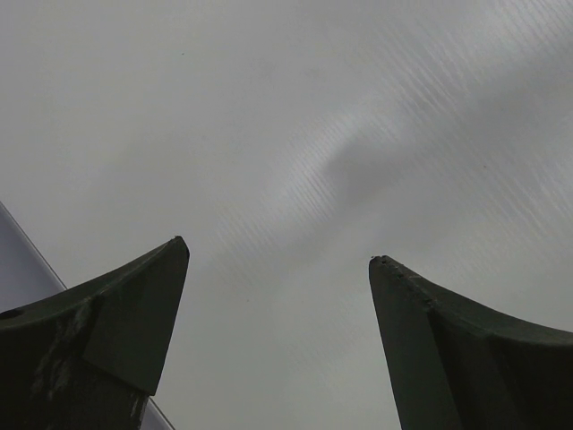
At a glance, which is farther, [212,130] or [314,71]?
[212,130]

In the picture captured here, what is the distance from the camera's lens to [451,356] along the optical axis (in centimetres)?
7.9

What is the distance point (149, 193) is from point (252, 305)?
13.7 cm

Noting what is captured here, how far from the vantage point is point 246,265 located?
0.987 feet

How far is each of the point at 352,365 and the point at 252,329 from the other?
9.2 centimetres

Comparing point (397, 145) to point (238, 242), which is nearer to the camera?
point (397, 145)

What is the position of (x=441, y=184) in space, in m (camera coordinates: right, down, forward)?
(0.102, -0.023, 0.233)

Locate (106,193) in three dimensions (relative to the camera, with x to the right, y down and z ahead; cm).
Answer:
(-17.6, -2.4, 33.5)

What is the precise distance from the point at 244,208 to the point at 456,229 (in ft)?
0.521

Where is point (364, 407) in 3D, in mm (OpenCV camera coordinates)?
(65, 160, 296)

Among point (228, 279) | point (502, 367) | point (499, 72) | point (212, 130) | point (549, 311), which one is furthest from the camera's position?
point (228, 279)

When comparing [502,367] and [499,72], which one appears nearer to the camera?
[502,367]

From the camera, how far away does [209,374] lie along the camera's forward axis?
0.347m

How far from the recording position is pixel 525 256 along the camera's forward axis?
8.91 inches

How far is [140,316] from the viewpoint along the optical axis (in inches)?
4.21

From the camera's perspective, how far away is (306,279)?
28.4cm

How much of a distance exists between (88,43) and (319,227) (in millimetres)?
254

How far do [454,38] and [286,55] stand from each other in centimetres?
10.8

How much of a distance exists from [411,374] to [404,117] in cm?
17.5

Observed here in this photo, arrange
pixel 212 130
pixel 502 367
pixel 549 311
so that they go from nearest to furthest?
pixel 502 367, pixel 549 311, pixel 212 130

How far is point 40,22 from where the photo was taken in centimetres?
31.1

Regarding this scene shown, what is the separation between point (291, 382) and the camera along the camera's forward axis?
0.315 meters

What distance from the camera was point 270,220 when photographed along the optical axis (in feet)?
0.926
